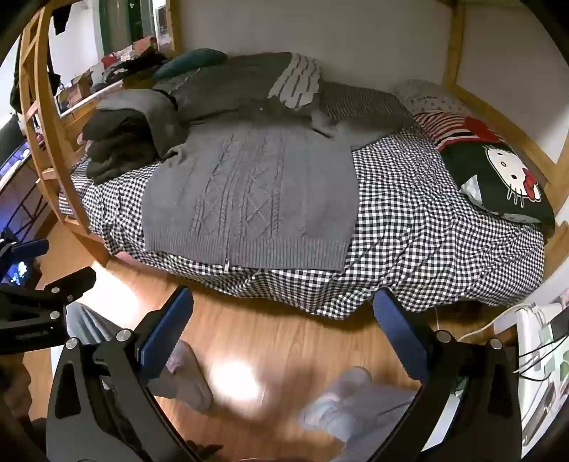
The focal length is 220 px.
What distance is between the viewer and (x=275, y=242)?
43.1 centimetres

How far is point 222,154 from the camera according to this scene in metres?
0.56

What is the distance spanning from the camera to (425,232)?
0.39 m

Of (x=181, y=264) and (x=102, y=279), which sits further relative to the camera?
(x=102, y=279)

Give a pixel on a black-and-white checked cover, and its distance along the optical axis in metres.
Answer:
[426, 242], 0.385 metres

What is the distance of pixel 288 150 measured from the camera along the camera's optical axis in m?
0.56

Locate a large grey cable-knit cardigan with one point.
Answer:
(249,199)

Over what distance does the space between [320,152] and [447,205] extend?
0.35m

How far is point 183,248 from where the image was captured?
0.45 meters

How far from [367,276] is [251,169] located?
1.168 ft

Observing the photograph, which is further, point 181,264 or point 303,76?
point 303,76

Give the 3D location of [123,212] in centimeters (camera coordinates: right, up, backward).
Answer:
(-44.4, 4.6, -47.9)

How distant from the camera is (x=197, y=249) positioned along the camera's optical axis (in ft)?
1.47

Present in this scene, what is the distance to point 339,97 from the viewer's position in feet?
3.09

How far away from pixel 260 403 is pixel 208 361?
9.15 inches

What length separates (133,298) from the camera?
2.507 feet

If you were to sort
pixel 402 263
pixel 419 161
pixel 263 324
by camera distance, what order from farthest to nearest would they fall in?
1. pixel 263 324
2. pixel 419 161
3. pixel 402 263

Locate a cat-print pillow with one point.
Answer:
(504, 181)

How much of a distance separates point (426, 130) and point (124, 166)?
1103 millimetres

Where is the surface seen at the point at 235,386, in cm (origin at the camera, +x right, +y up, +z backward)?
(-16.8, -52.5, -58.4)
